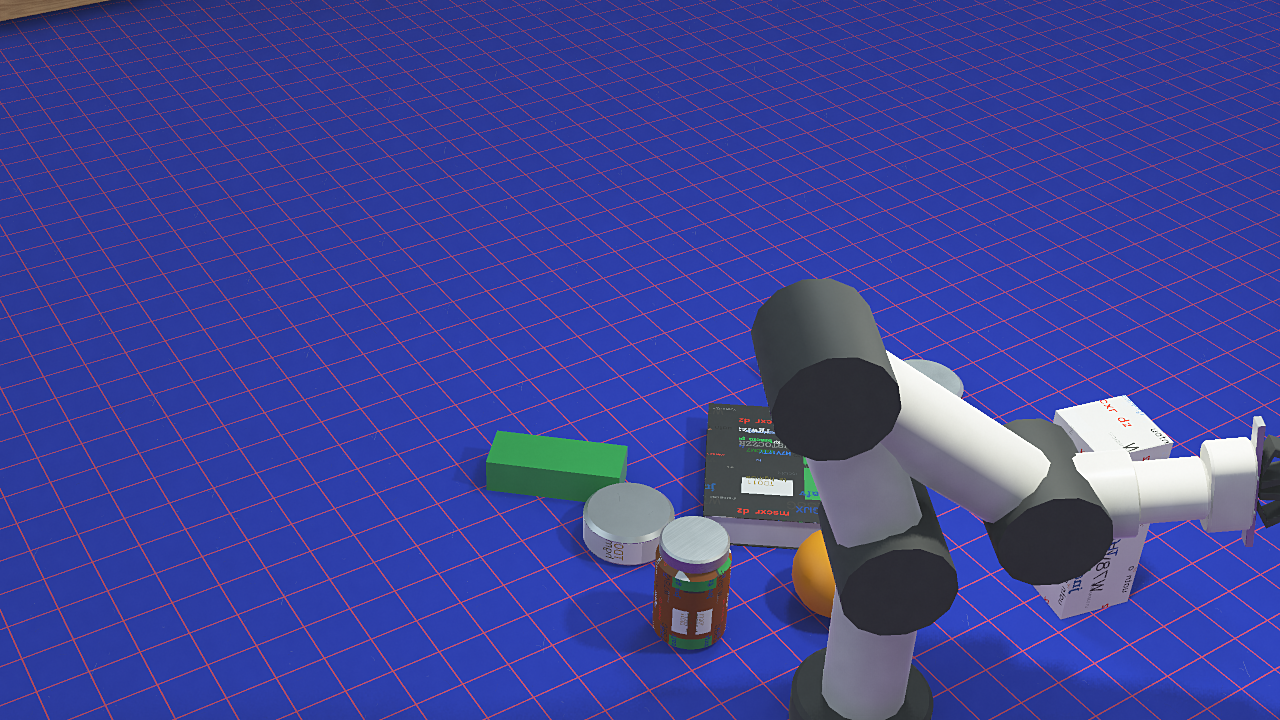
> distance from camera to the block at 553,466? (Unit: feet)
Approx. 5 ft.
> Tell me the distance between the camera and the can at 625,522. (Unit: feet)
Approx. 5 ft.
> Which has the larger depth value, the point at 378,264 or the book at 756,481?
The point at 378,264.
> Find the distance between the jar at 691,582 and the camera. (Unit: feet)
Approx. 4 ft.
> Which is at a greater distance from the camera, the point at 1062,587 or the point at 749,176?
The point at 749,176.
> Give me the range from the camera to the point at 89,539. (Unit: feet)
Approx. 5 ft.
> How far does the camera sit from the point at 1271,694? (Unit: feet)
Approx. 4 ft.
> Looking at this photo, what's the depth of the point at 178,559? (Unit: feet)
Approx. 5 ft.
